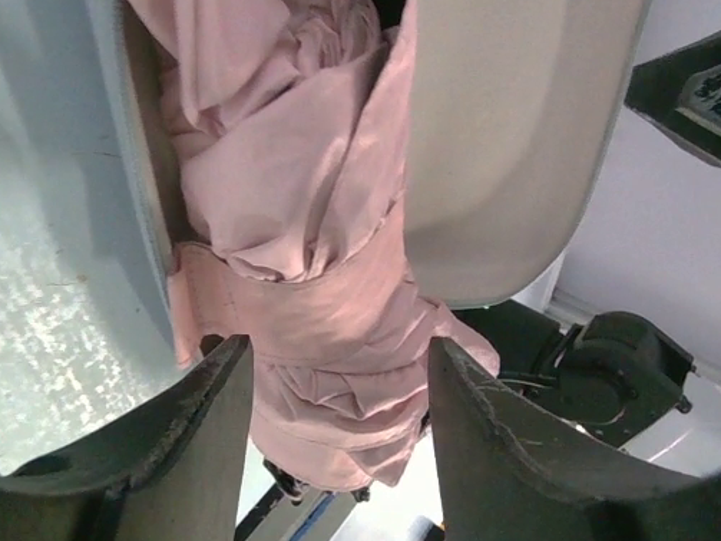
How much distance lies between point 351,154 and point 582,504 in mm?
89

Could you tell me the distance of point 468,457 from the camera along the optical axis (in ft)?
0.356

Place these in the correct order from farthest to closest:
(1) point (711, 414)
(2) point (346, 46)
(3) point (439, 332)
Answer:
(1) point (711, 414) > (3) point (439, 332) > (2) point (346, 46)

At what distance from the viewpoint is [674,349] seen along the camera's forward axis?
0.425 meters

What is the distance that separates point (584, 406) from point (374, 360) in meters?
0.285

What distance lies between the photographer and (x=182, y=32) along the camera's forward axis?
0.106 metres

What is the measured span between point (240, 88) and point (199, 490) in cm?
7.5

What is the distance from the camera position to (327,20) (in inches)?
5.28

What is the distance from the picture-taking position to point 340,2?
13.8cm

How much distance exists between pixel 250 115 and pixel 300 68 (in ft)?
0.047

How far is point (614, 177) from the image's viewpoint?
0.678 m

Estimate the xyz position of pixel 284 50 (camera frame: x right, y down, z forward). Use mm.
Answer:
(-16, -45, 126)

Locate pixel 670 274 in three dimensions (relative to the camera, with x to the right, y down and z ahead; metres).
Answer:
(0.353, 0.005, 0.707)

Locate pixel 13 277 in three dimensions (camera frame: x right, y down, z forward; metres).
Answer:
(-0.080, 0.002, 0.141)

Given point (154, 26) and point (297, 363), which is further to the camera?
point (297, 363)

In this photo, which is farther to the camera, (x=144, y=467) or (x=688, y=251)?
(x=688, y=251)

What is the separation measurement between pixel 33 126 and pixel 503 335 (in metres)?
0.359

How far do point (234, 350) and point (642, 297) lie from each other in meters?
0.710

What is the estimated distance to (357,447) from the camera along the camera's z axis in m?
0.174

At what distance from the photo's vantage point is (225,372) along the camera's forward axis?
123 mm

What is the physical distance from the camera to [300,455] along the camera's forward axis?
0.177m

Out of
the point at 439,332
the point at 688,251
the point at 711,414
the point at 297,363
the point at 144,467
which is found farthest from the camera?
the point at 688,251

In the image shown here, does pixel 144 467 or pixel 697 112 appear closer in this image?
pixel 144 467
